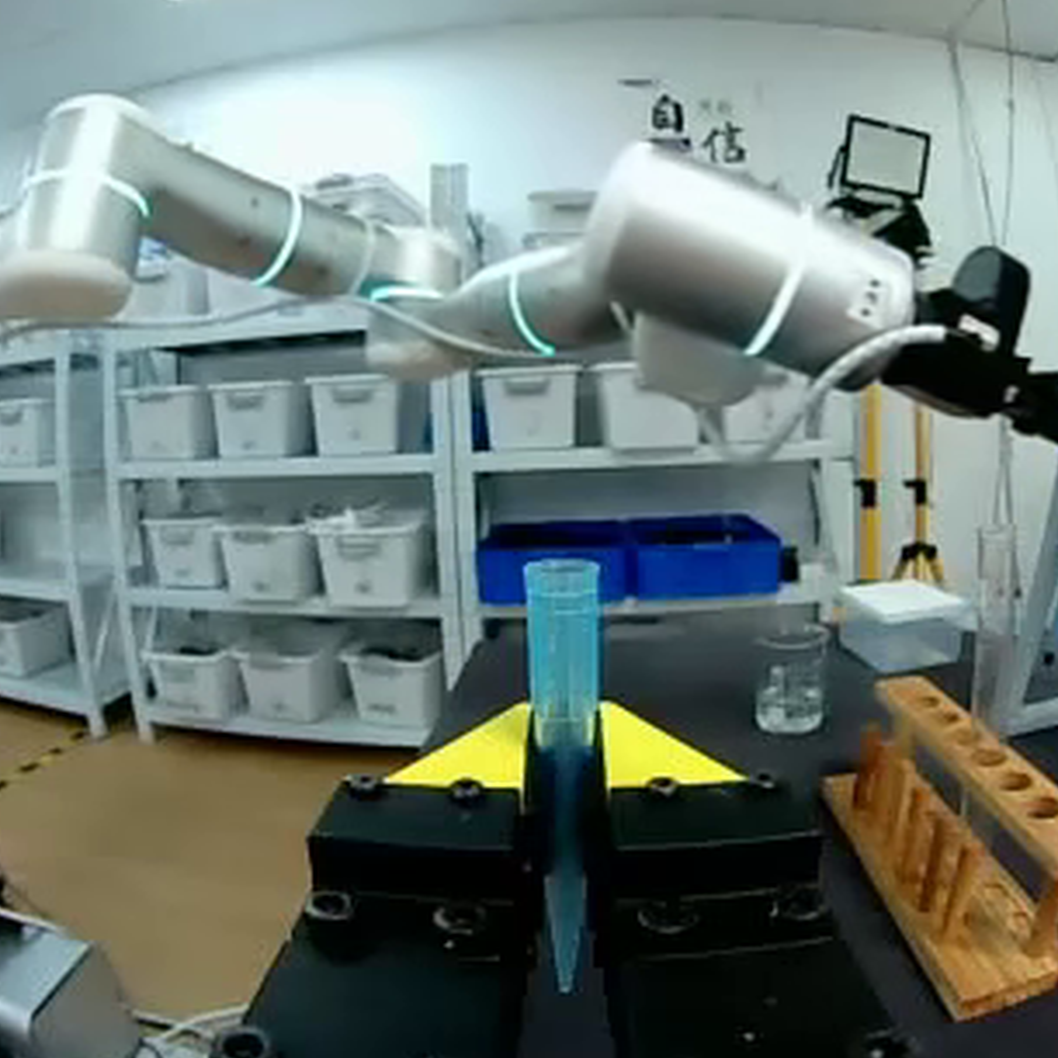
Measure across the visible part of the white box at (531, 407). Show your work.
Actual span ≈ 24.6 cm
Opposite edges: (487, 407), (574, 407)
Apparent span = 574 − 487 = 87 px
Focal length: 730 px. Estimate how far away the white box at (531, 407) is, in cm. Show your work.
Distance = focal length × actual span / apparent span = 730 × 24.6 / 87 = 206.4 cm
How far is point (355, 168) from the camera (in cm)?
258.7
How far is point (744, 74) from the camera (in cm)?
252.7
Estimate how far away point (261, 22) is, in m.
2.332
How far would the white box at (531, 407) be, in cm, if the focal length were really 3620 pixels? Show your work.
Distance = focal length × actual span / apparent span = 3620 × 24.6 / 87 = 1023.6 cm
